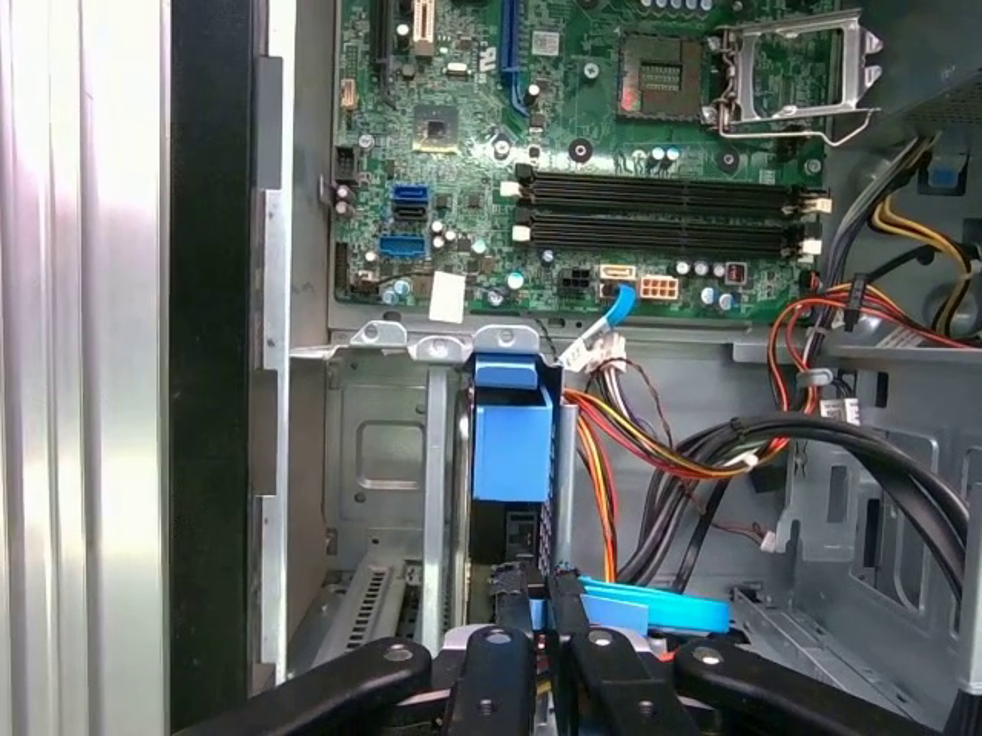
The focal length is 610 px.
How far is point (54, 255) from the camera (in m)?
0.316
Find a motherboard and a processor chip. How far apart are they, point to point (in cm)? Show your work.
Motherboard: pixel (530, 152), depth ≈ 30.5 cm
Processor chip: pixel (660, 68), depth ≈ 30.7 cm
Offset in the image plane ≈ 8.0 cm
Depth offset = 30.7 - 30.5 = 0.2 cm
Distance = √(offset in the image plane² + depth offset²) = √(8.0² + 0.2²) = 8.0 cm
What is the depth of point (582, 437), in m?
0.271
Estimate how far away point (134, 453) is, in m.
0.326
